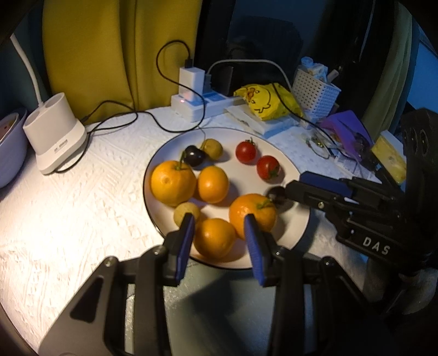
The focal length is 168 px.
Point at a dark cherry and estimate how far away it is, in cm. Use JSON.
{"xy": [194, 156], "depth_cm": 18.7}
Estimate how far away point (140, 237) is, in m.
0.140
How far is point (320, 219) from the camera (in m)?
0.187
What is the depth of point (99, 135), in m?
0.220
